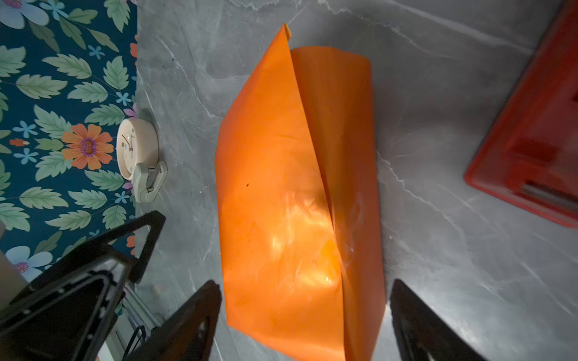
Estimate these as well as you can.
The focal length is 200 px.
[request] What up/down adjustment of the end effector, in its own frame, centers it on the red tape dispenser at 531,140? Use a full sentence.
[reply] The TCP, moving up or down in the tool frame to center on the red tape dispenser at 531,140, needs to go 2.3 in up.
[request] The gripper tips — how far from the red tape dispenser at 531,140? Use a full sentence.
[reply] The gap between the jaw tips and the red tape dispenser at 531,140 is about 5.2 in.
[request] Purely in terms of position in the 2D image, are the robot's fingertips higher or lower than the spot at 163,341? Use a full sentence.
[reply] In the 2D image, the robot's fingertips appear higher than the spot at 163,341.
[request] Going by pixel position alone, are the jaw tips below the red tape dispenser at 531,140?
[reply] Yes.
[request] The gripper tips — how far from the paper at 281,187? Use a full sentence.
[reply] The gap between the jaw tips and the paper at 281,187 is about 2.4 in.
